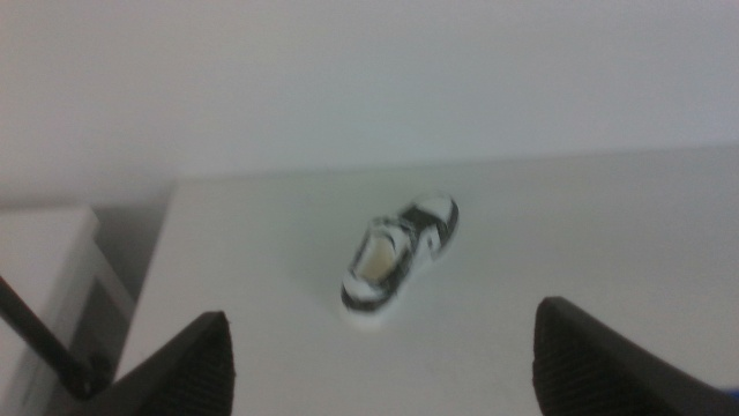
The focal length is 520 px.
The range from the camera to the shoe at 398,253 is 43 cm.
The 3D distance between pixel 460,57 and the shoe at 398,253 comes to 21 cm.
Of pixel 111,215 and pixel 240,95, the lower depth value goes to pixel 240,95.
The Euclidean distance from pixel 259,87 to pixel 111,215 measures 28 cm.
From where the picture was taken, pixel 420,297 is about 48 cm away.
In this image, the depth of pixel 460,57 is roughly 51 cm.
Pixel 523,258 appears at a camera distance of 51 cm.
In the real scene, pixel 420,297 and pixel 626,225 are separated by 23 cm, point to point.
